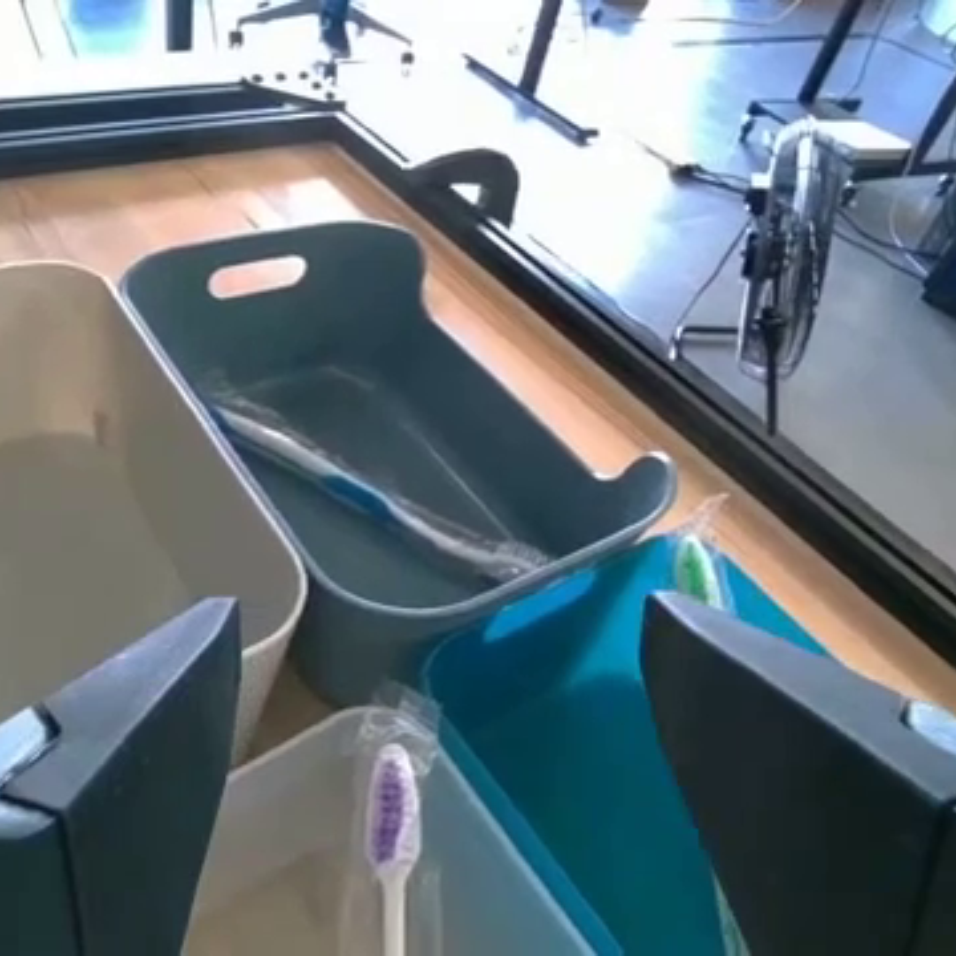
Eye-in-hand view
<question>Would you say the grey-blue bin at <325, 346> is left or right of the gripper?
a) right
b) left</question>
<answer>b) left</answer>
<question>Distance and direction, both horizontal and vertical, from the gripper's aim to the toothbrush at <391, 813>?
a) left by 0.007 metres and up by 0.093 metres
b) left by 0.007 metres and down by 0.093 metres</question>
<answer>b) left by 0.007 metres and down by 0.093 metres</answer>
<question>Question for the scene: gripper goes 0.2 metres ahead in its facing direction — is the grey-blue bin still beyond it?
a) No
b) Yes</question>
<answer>b) Yes</answer>
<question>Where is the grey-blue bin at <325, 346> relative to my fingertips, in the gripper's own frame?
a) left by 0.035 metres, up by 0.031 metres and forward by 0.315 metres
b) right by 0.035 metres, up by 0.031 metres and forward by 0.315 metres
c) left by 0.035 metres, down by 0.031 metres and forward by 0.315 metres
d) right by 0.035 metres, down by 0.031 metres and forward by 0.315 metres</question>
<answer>c) left by 0.035 metres, down by 0.031 metres and forward by 0.315 metres</answer>
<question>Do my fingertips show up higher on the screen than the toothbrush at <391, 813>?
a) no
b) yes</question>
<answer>b) yes</answer>
